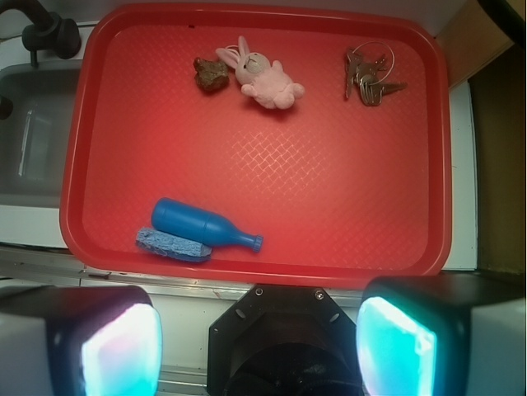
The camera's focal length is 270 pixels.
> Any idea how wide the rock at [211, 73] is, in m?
Approx. 0.036 metres.
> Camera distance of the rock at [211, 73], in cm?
Approx. 27.9 centimetres.
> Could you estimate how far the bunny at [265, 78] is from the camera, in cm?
Approx. 27.1 centimetres.
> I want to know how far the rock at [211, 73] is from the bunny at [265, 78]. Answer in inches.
Approx. 2.2 inches.
